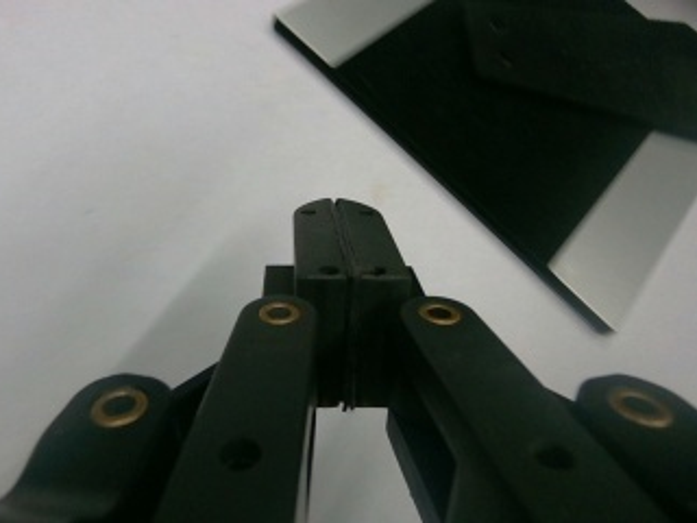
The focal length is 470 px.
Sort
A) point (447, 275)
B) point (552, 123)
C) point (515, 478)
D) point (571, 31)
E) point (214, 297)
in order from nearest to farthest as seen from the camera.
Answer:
1. point (515, 478)
2. point (214, 297)
3. point (447, 275)
4. point (552, 123)
5. point (571, 31)

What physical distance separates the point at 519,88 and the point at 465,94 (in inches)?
1.04

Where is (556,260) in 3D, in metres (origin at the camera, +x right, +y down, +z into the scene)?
(0.070, 0.000, 0.167)

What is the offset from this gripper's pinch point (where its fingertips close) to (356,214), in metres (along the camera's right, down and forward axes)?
(0.007, -0.006, 0.001)

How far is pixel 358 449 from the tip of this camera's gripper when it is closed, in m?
0.055

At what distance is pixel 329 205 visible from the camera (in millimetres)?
116

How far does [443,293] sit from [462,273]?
0.42 inches

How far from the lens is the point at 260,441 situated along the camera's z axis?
52 millimetres

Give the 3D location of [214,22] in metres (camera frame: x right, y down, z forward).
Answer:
(-0.048, -0.085, 0.164)

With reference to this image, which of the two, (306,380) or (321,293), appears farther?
(321,293)

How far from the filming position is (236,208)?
13.8 cm

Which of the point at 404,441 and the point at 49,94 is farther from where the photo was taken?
the point at 49,94

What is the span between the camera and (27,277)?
11.2cm

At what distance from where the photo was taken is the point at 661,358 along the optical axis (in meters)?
0.165

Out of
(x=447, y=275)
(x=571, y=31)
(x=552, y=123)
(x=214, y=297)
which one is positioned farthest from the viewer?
(x=571, y=31)

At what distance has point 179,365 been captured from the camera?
0.116 m

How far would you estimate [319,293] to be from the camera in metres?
0.084

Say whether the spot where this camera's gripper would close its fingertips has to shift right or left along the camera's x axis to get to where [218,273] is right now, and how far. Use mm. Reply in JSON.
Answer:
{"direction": "left", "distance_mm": 30}

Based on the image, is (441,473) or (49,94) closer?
(441,473)

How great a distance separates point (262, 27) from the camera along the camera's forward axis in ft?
0.558

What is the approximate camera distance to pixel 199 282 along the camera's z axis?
0.412 feet

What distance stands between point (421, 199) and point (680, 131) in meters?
0.134

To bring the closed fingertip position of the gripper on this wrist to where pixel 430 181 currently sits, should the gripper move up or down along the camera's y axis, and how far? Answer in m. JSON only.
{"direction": "up", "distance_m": 0.023}

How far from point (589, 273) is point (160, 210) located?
0.467ft

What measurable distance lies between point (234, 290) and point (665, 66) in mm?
226

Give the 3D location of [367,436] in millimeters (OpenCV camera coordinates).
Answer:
(5, 45, 123)

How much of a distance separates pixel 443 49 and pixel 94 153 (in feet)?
0.451
